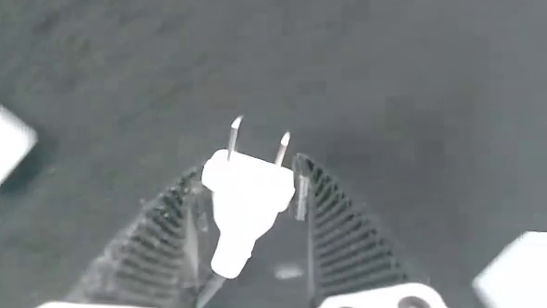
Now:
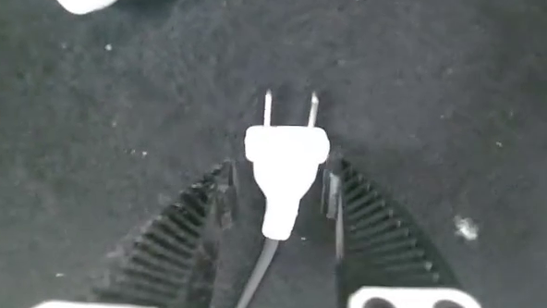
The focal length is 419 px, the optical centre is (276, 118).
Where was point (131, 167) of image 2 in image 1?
[21, 300]
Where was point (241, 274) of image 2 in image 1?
out of view
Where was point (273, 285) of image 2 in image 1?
out of view
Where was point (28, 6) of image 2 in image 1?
out of view
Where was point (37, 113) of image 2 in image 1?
out of view
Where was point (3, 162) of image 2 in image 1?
out of view
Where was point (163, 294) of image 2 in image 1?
on the gripper
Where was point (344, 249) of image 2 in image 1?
on the gripper
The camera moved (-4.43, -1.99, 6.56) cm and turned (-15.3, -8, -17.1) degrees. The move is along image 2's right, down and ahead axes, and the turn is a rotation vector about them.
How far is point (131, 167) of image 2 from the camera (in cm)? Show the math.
In image 1: (21, 300)
Lens distortion: small
Without the rotation = (21, 300) rotated by (15.3, 8, 17.1) degrees = (84, 108)
Disparity in y = 108 - 167 = -59 px
Pixels from centre = 108 - 118 = -10 px
Depth = (focal length · move down - pixels from centre · move ahead) / disparity = (419 · (-1.99) - (-10) · 6.56) / (-59) = (-833.81 - (-65.6)) / (-59) = -768.21 / (-59) = 13.0 cm
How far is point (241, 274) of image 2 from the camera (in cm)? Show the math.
In image 1: out of view, so can't triangulate
Estimated depth ≈ 14.8 cm
